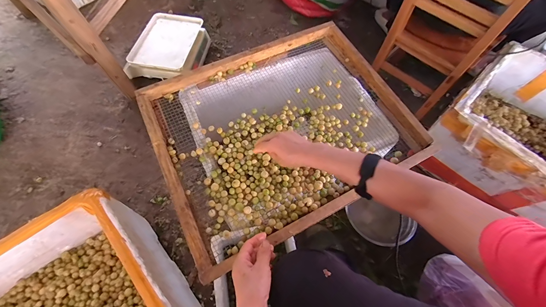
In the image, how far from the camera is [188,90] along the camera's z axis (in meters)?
0.644

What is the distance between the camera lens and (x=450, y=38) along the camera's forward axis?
78.7cm

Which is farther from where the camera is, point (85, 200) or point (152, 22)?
point (152, 22)

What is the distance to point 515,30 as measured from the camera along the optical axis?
95.3 cm

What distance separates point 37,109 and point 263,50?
3.078 ft

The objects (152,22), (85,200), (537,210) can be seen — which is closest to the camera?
(85,200)

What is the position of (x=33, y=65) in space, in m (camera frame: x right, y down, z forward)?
(-1.020, -0.376, 1.043)

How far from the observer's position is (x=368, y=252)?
2.481 ft

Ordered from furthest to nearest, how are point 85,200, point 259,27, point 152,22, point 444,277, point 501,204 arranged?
point 259,27 → point 152,22 → point 501,204 → point 444,277 → point 85,200

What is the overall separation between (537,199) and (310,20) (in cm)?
115.6

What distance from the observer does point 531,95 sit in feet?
2.768

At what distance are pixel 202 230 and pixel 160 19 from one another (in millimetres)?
994

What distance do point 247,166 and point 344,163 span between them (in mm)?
225

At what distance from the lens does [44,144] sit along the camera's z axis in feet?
2.894

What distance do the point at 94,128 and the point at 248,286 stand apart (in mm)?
908

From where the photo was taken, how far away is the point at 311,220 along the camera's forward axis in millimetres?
491

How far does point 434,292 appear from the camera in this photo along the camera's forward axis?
0.566 meters

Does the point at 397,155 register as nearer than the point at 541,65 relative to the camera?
Yes

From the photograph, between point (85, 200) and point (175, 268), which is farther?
point (175, 268)

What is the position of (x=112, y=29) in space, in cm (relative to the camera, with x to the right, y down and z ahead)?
(-75.7, -58.2, 115.2)

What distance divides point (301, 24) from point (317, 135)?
3.107 feet

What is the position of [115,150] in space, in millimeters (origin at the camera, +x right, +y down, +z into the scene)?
(-572, -11, 889)

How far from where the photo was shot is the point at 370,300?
1.195 feet
